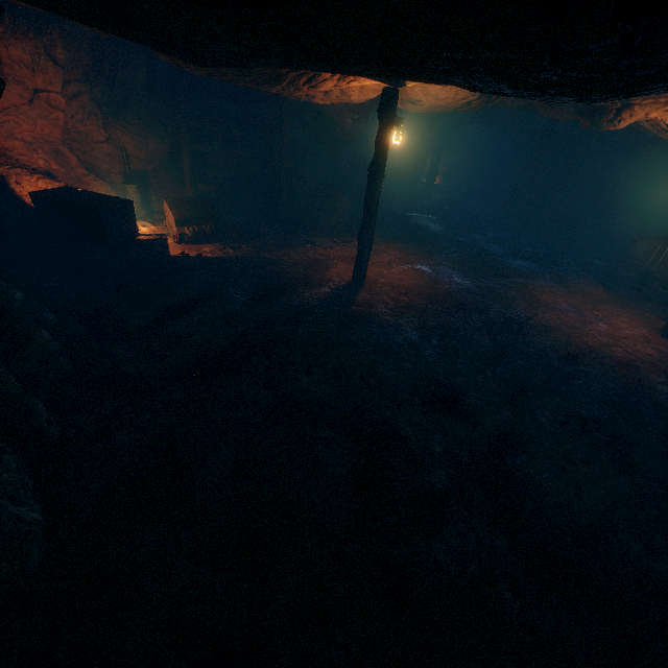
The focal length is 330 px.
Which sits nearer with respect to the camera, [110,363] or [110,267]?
[110,363]

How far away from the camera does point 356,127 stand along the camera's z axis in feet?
42.5

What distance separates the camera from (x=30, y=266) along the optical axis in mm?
8258

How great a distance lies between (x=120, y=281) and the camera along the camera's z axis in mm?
8461

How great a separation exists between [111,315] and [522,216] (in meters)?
17.6

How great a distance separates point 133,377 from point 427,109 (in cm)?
1156

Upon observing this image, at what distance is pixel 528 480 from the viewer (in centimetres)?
489

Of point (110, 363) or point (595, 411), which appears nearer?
point (110, 363)

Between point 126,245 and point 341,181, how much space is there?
32.4ft

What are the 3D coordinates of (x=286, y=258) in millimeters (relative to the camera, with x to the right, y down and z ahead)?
(-1550, -2469, 10898)

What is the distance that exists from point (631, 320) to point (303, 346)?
391 inches

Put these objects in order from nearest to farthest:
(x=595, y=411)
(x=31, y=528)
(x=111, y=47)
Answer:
(x=31, y=528) → (x=595, y=411) → (x=111, y=47)

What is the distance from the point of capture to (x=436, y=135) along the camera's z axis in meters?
19.0

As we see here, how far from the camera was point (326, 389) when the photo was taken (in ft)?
19.4

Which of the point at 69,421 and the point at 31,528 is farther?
the point at 69,421

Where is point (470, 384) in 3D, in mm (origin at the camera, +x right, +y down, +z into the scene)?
(2697, 1002, 6613)

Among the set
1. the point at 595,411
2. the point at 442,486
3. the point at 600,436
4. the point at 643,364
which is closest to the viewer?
the point at 442,486

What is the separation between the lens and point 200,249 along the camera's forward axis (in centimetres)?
1065

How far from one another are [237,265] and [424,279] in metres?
5.75

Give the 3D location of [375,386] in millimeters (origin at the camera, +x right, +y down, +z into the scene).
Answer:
(765, 978, 6199)

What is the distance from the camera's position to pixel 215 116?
11.7 meters

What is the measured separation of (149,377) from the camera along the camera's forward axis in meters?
5.72

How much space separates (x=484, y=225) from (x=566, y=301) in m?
8.63
